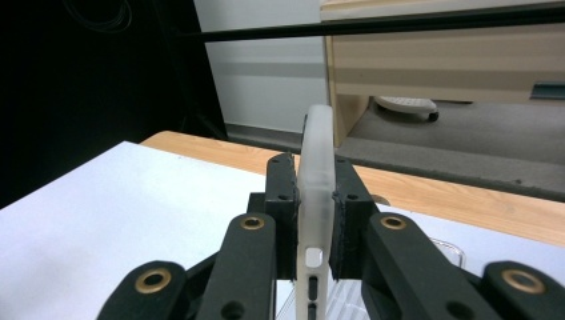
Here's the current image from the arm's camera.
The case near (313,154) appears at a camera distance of 94 millimetres.
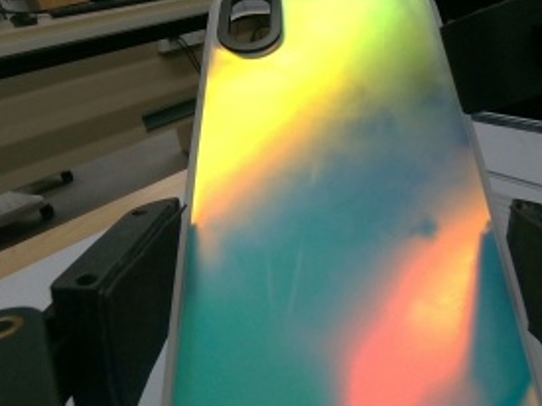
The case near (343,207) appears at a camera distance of 86 millimetres.
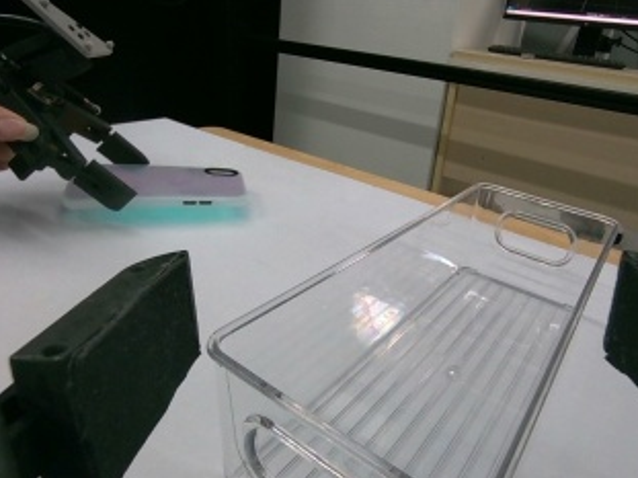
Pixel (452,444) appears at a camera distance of 200 millimetres.
